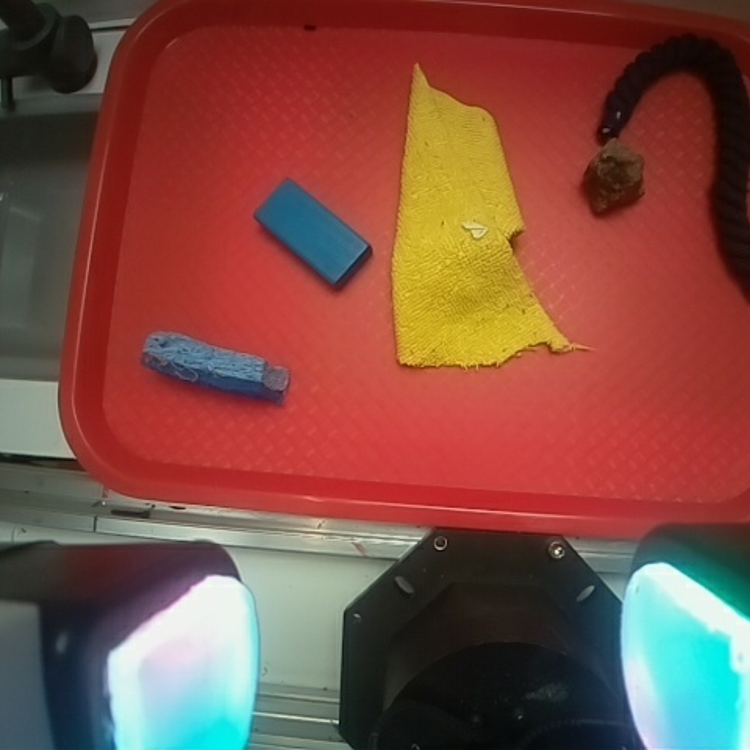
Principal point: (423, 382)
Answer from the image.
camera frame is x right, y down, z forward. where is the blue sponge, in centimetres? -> (-11.3, -1.0, 27.2)
